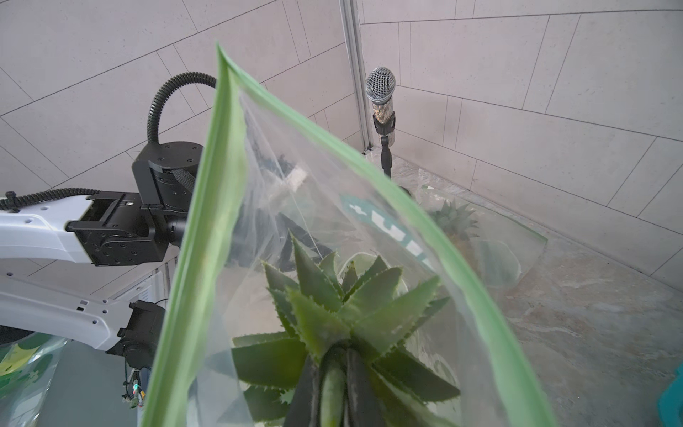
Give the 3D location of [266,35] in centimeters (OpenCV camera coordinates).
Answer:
(-16.0, -44.4, 59.4)

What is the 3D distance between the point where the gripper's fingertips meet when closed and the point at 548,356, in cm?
44.6

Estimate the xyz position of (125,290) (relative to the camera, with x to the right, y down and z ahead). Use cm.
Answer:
(-61.2, 17.6, 71.3)

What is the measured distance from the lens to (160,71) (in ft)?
1.727

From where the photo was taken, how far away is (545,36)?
363 mm

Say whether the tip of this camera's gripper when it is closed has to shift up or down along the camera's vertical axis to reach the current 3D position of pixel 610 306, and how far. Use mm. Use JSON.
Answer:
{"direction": "down", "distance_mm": 68}

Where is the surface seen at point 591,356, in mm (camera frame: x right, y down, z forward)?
(383, 176, 350)

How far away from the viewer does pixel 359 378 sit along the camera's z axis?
0.071 meters

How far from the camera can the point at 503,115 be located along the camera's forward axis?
46.8 cm

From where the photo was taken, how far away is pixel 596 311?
38.3 cm

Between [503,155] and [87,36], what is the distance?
852mm

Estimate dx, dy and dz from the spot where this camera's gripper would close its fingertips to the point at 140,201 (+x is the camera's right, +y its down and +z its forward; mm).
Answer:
(-219, -77, 179)

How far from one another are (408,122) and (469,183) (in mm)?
234

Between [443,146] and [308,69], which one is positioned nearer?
[443,146]

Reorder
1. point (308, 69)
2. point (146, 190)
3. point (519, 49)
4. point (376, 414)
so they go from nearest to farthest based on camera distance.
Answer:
1. point (376, 414)
2. point (146, 190)
3. point (519, 49)
4. point (308, 69)

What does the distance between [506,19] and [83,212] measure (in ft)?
2.121

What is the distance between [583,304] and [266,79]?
80.6 centimetres

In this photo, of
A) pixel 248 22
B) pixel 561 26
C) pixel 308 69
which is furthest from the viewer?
pixel 308 69

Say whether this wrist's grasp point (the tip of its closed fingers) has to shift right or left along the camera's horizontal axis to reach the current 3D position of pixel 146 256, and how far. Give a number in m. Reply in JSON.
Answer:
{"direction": "left", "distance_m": 0.220}

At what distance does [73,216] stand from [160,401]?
29.5cm

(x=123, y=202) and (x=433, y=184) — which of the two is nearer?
(x=123, y=202)

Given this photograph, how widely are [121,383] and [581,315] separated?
888 millimetres

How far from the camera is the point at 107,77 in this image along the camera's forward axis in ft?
1.604

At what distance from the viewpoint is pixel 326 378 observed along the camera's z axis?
0.077 m

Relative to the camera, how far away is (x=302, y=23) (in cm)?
62.2

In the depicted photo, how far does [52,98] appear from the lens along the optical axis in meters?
0.465

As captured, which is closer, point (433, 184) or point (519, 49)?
point (519, 49)
